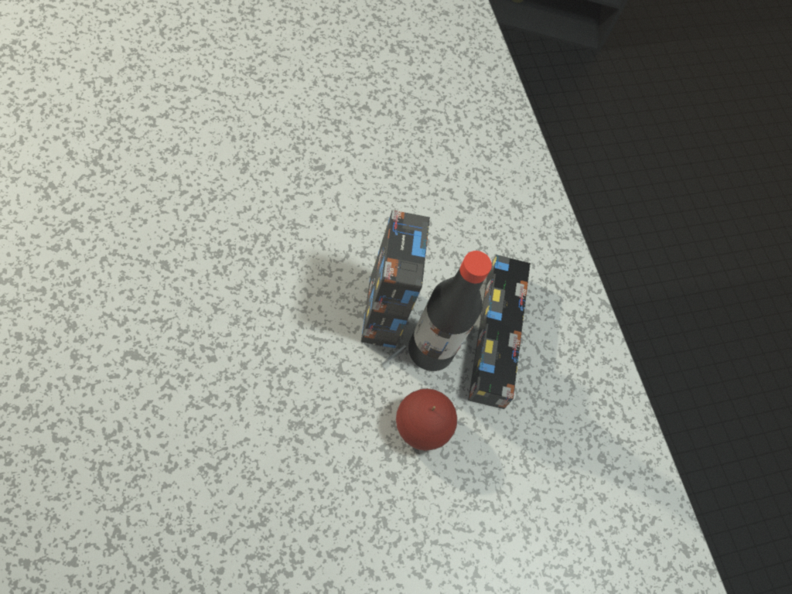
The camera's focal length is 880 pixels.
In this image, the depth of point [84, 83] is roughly 120 cm.
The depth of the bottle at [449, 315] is 97 cm.
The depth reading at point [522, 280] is 114 cm.
